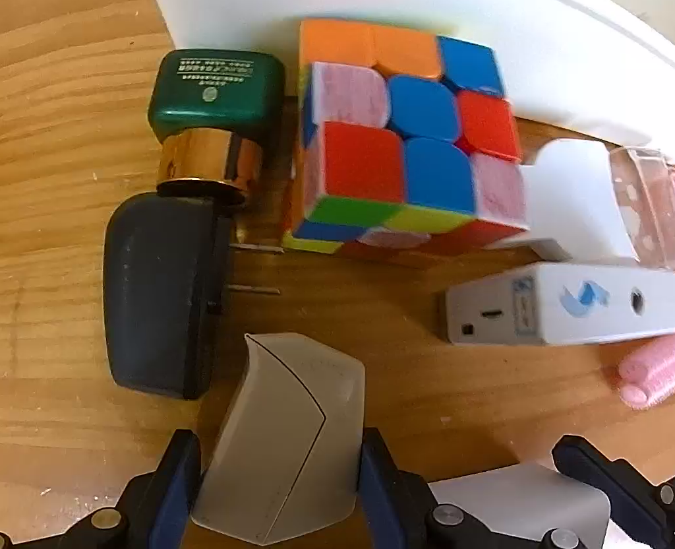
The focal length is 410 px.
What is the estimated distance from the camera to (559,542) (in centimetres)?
6.1

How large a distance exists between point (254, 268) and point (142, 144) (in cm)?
6.3

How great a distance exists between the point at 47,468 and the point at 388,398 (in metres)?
0.125

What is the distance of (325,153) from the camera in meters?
0.081

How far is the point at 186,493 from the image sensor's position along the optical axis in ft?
0.282

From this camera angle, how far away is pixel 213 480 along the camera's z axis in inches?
3.71

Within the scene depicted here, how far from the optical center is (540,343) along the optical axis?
89 millimetres

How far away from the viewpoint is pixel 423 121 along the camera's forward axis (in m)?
0.089

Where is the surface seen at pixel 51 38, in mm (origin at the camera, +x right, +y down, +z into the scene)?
(-122, -117, 129)

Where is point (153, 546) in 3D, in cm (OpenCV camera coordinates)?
(-3.4, 5.2, 6.0)

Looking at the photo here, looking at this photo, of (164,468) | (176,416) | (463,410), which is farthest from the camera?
(463,410)

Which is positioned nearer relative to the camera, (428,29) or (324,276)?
(428,29)

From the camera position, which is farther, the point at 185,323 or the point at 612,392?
the point at 612,392

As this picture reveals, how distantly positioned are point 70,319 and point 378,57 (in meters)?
0.123

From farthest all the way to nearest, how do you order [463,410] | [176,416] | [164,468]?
[463,410] → [176,416] → [164,468]

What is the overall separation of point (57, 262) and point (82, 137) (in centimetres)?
4.9

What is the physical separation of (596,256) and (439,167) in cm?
9.6

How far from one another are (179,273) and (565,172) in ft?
0.474

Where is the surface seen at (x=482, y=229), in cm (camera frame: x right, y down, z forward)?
(3.6, -1.2, 9.7)

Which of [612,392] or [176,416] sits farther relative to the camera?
[612,392]

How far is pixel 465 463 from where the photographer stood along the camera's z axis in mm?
135

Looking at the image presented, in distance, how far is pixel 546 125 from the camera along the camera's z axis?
6.59 inches

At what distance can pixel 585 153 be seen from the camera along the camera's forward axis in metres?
0.143
